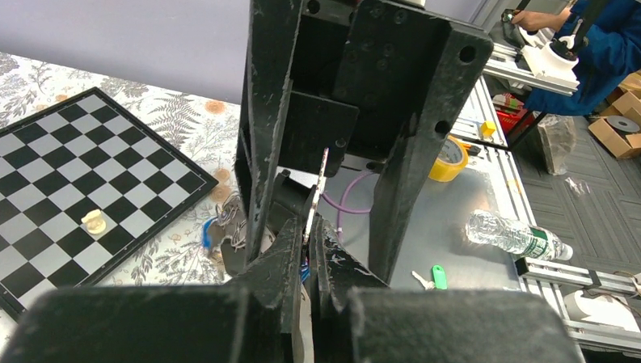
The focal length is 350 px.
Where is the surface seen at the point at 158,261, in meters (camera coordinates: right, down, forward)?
(-0.243, 0.120, 0.513)

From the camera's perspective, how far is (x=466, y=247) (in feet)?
2.204

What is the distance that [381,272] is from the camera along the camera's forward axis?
0.490 ft

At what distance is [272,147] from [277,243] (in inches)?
2.04

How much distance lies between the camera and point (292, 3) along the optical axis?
0.455 ft

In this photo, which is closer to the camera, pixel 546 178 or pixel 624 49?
pixel 624 49

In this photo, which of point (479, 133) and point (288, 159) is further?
point (479, 133)

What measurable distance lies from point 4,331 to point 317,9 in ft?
1.757

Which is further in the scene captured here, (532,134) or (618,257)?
(532,134)

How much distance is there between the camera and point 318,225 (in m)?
0.131

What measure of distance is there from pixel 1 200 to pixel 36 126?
0.148 meters

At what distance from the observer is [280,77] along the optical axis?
0.481 feet

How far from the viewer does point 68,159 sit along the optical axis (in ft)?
1.804

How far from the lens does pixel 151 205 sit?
54.1cm

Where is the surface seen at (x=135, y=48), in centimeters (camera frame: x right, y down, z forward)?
(-36.5, -26.2, 67.5)

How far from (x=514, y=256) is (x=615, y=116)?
2.717 metres

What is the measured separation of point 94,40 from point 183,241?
0.448m

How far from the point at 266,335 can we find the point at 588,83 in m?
1.461

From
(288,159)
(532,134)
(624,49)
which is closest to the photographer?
(288,159)

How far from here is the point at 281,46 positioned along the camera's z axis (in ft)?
0.472

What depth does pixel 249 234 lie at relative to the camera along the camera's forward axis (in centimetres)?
14.5

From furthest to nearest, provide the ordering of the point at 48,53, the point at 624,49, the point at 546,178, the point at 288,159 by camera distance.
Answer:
1. the point at 546,178
2. the point at 624,49
3. the point at 48,53
4. the point at 288,159

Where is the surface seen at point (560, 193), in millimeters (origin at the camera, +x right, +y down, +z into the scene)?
(1461, 74, 2115)
